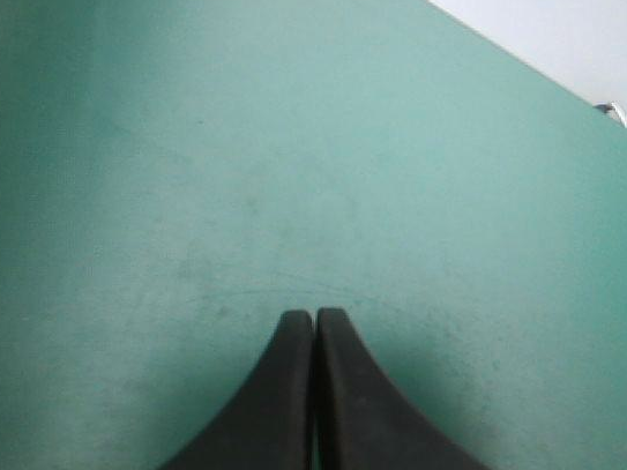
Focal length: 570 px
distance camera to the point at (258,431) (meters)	0.08
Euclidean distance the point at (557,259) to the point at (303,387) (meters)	0.56
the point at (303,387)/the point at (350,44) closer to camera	point at (303,387)
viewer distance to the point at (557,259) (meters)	0.59
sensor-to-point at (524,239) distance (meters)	0.58
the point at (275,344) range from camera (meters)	0.10
